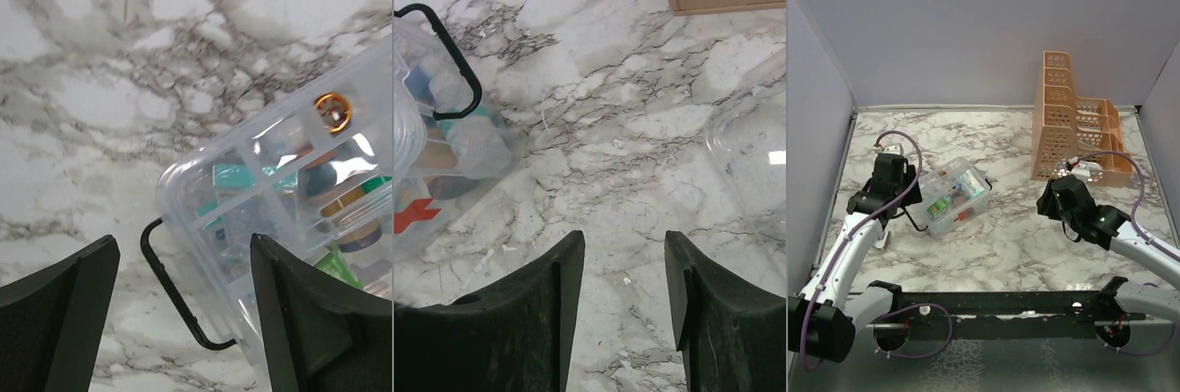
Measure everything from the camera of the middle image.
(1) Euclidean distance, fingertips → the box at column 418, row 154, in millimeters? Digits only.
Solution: 158
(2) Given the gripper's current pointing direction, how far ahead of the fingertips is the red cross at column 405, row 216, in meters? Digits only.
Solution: 0.090
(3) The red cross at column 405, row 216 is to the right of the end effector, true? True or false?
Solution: False
